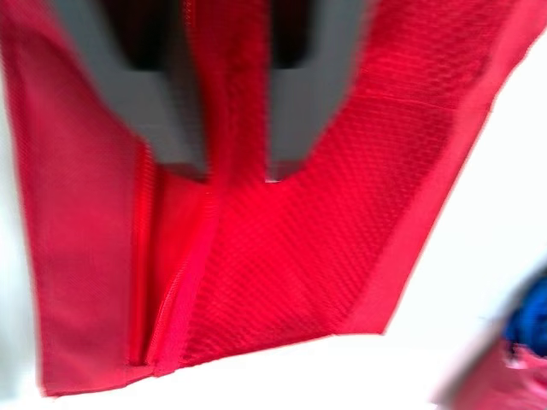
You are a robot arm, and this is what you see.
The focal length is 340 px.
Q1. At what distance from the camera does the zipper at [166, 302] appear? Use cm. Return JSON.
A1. {"estimate_cm": 12.7}

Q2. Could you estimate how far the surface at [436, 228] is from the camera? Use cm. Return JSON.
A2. {"estimate_cm": 18.4}

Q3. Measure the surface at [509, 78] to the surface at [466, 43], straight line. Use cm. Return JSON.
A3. {"estimate_cm": 4.6}

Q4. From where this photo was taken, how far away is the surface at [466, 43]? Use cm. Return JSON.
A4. {"estimate_cm": 11.0}

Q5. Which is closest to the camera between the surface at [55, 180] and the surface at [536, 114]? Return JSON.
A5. {"estimate": "surface at [55, 180]"}

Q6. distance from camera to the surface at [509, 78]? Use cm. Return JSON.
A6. {"estimate_cm": 13.9}

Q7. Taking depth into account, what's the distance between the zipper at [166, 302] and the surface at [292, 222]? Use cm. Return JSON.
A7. {"estimate_cm": 5.7}

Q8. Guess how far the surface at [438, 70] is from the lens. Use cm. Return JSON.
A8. {"estimate_cm": 11.3}

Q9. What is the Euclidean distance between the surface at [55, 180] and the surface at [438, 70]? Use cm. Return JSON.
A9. {"estimate_cm": 12.9}

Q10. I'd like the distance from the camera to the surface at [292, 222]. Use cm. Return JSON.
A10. {"estimate_cm": 13.2}

